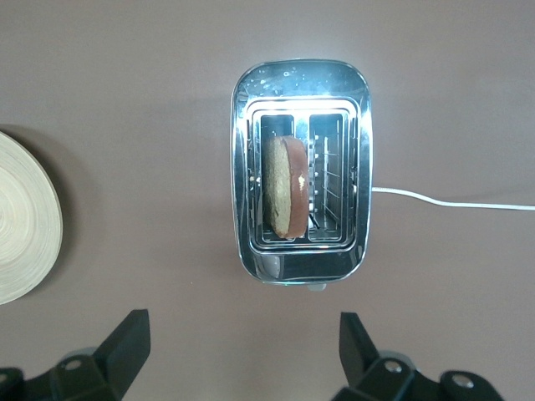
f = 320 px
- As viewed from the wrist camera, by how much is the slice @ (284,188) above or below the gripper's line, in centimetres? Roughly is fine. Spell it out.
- Five centimetres up.
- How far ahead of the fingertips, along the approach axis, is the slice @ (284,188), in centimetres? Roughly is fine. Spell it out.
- Sixteen centimetres.
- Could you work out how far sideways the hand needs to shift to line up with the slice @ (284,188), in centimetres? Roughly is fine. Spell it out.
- Three centimetres right.
